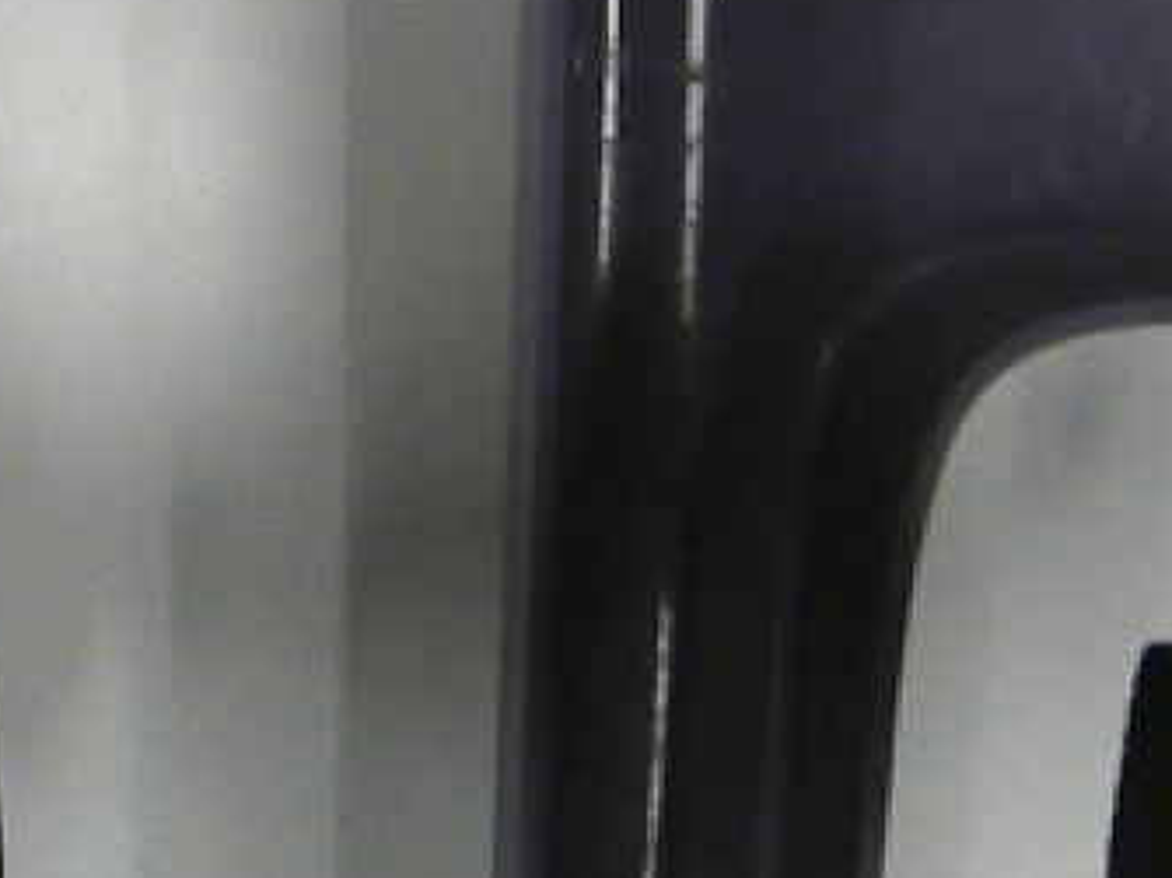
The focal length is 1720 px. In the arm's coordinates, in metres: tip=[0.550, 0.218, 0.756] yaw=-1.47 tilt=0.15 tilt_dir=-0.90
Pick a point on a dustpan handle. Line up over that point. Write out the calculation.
Dustpan handle: at (669, 715)
Where the gripper would land: (499, 555)
Error right in the image ≈ 0.016 m
Error up in the image ≈ -0.016 m
Image right, in the arm's axes = (cos(yaw), sin(yaw)) = (cos(-1.47), sin(-1.47)) = (0.101, -0.995)
Image up, in the arm's axes = (-sin(yaw), cos(yaw)) = (0.995, 0.101)
Move = error right × image right + error up × image up = 0.016 × (0.101, -0.995) + (-0.016) × (0.995, 0.101) = (-0.014, -0.018) m
Goal = tip + move = (0.550, 0.218) + (-0.014, -0.018) = (0.536, 0.200) m
Distance to move = √((-0.014)² + (-0.018)²) = 0.023 m
Lined up before moving (within 0.02 m)? 0.023 ≥ 0.02, so no
